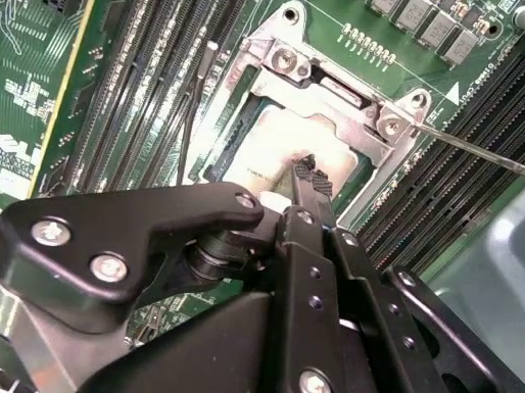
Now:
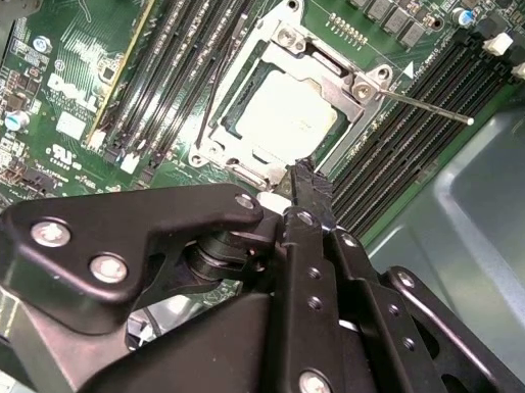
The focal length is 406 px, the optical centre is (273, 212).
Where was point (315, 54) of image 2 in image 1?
[324, 81]
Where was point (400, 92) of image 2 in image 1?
[442, 123]
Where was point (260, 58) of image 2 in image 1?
[250, 91]
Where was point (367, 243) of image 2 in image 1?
hidden
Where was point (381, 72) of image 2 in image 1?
[415, 99]
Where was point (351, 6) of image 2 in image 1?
[373, 13]
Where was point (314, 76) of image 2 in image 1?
[324, 110]
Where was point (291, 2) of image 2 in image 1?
[288, 12]
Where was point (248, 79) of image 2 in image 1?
[236, 117]
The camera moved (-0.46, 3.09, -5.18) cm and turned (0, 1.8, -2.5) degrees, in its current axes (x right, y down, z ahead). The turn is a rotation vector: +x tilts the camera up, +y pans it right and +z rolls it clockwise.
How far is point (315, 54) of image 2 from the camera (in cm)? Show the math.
Match in image 1: (324, 81)
Lens distortion: small
Corrected for the turn = (324, 81) rotated by (0, -1.8, 2.5) degrees = (317, 84)
Disparity in y = 84 - 54 = 30 px
Pixels from centre = 84 - 212 = -128 px
Depth = (focal length · move down - pixels from centre · move ahead) / disparity = (406 · 3.09 - (-128) · (-5.18)) / 30 = (1254.54 - 663.04) / 30 = 591.5 / 30 = 19.7 cm
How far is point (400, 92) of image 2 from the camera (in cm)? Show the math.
Match in image 1: (442, 123)
Lens distortion: small
Corrected for the turn = (442, 123) rotated by (0, -1.8, 2.5) degrees = (431, 131)
Disparity in y = 131 - 92 = 39 px
Pixels from centre = 131 - 212 = -81 px
Depth = (focal length · move down - pixels from centre · move ahead) / disparity = (406 · 3.09 - (-81) · (-5.18)) / 39 = (1254.54 - 419.58) / 39 = 834.96 / 39 = 21.4 cm
